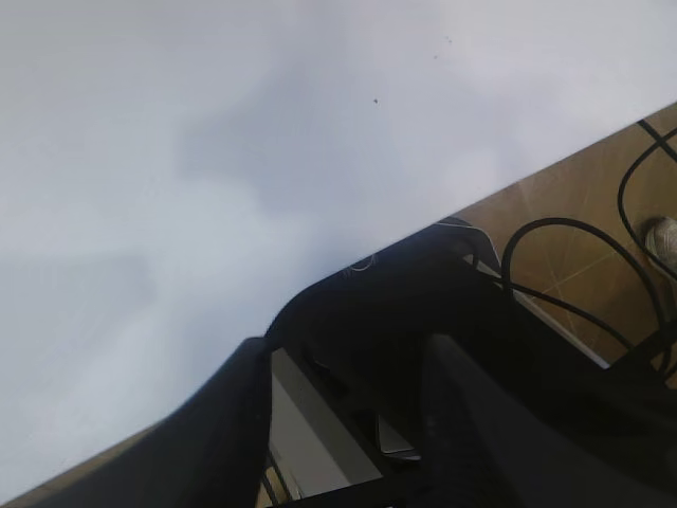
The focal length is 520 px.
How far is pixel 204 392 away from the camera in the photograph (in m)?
0.092

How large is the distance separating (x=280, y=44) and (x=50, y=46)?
0.328ft

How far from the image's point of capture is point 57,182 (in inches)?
8.98

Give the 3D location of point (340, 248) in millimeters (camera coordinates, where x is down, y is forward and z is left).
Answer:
(6, 261, -1)

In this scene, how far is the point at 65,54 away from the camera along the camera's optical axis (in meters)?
0.228

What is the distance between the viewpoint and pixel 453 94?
27.6cm

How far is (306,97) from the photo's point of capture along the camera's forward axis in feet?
0.838

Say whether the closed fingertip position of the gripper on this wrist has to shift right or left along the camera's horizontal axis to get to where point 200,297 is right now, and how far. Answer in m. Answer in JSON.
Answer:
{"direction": "left", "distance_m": 0.067}

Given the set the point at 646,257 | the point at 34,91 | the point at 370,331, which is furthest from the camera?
the point at 646,257

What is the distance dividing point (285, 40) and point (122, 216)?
0.113m

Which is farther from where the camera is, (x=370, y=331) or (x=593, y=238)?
(x=593, y=238)

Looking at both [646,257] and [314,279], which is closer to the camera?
[314,279]

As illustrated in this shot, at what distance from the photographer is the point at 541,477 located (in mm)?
66

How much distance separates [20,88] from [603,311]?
1.279 meters

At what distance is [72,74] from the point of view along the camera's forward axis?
9.00 inches

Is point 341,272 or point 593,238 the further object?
point 593,238

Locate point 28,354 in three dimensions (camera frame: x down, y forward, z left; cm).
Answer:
(5.1, 22.7, 13.4)

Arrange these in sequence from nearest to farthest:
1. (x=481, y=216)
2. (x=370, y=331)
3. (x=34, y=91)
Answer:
(x=34, y=91)
(x=370, y=331)
(x=481, y=216)

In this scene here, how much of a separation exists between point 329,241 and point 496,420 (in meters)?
0.182

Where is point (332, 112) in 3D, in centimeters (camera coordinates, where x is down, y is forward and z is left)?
(-6.2, 25.9, 0.3)

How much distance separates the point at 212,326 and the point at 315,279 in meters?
0.054

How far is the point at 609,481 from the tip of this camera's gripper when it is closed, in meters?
0.063

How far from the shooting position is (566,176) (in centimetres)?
116.1

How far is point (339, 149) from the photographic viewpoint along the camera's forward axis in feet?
0.854

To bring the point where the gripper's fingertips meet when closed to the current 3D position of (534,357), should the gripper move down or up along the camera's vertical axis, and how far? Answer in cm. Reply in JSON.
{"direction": "down", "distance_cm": 8.7}

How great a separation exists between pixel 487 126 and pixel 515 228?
2.966 feet

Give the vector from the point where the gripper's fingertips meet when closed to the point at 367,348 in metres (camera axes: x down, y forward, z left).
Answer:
(0.107, 0.524, -0.033)
